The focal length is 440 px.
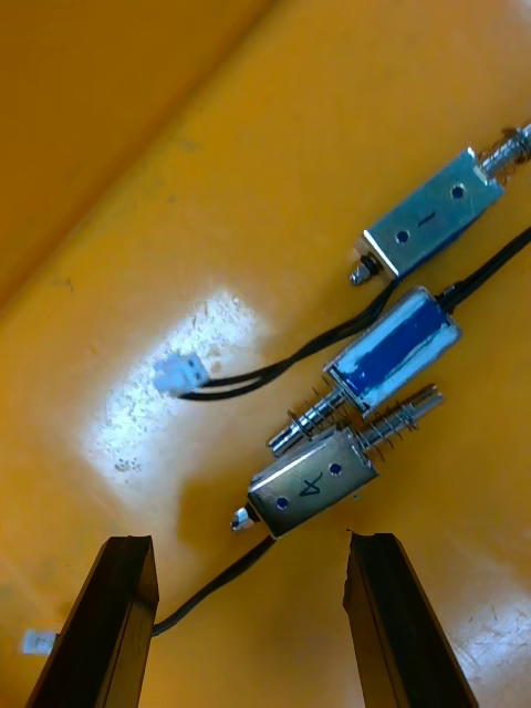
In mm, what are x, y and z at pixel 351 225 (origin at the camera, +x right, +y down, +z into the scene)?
(25, -31, 113)

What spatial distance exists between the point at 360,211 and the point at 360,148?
0.016 meters

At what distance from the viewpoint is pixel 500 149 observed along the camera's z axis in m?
0.101

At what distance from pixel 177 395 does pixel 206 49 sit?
0.298 ft

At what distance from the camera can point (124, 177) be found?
0.399ft

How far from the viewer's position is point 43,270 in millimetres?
126

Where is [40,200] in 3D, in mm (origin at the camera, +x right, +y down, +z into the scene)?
(-54, -36, 108)

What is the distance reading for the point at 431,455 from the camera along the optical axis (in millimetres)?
112

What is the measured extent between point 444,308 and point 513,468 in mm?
45

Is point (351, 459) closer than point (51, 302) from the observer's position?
Yes

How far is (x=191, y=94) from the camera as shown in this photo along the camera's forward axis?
0.385 feet

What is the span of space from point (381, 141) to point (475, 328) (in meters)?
0.054

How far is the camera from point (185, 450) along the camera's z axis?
0.122 m

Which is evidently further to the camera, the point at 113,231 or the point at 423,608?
the point at 113,231

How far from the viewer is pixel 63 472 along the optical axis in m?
0.128

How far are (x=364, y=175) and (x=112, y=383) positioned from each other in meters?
0.089

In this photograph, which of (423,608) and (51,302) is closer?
(423,608)

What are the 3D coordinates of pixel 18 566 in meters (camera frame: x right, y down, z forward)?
(-0.072, 0.068, 0.131)

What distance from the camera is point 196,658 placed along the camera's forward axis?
123mm

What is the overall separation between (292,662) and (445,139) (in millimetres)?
145

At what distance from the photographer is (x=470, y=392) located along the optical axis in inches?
4.33
